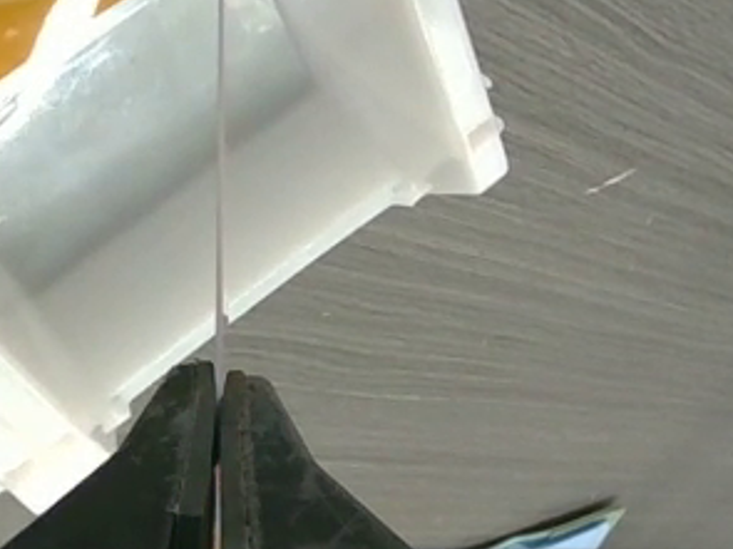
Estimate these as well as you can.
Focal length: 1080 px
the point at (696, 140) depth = 44 centimetres
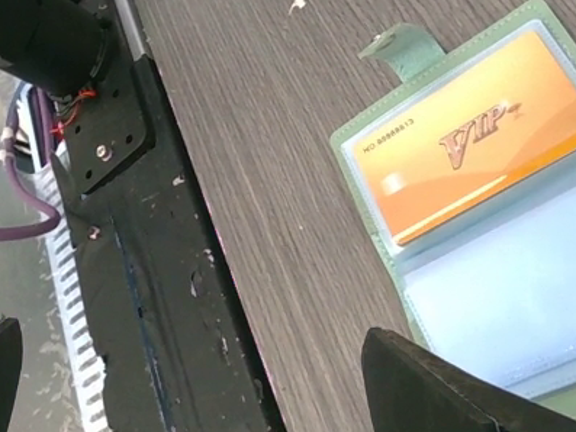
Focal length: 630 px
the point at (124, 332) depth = 36 centimetres
